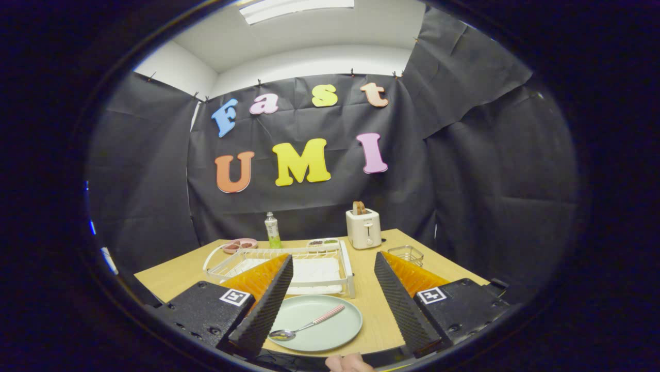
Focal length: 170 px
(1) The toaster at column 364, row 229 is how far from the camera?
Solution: Approx. 66.5 cm
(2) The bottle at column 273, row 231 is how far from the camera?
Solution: Approx. 73.3 cm
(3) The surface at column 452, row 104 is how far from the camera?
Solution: Approx. 61.0 cm
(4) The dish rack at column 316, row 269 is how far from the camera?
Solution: Approx. 48.6 cm
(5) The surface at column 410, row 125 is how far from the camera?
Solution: Approx. 105.6 cm
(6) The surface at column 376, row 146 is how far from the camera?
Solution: Approx. 105.1 cm
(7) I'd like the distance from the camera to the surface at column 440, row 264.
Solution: Approx. 37.9 cm
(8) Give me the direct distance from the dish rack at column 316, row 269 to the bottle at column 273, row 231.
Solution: Approx. 34.9 cm
